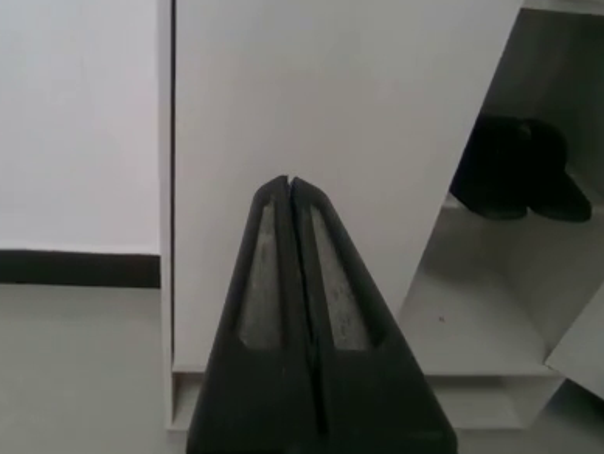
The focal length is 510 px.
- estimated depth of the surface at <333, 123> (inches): 14.9
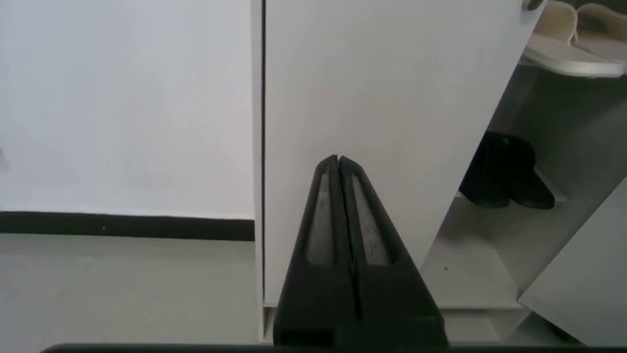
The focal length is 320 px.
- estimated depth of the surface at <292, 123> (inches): 11.8
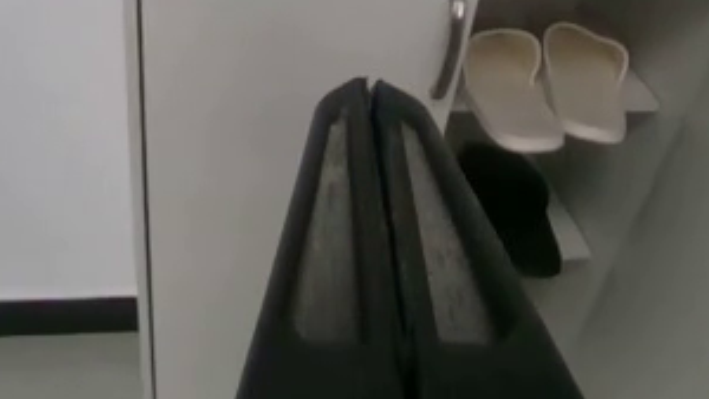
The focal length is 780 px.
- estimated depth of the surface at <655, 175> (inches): 29.0
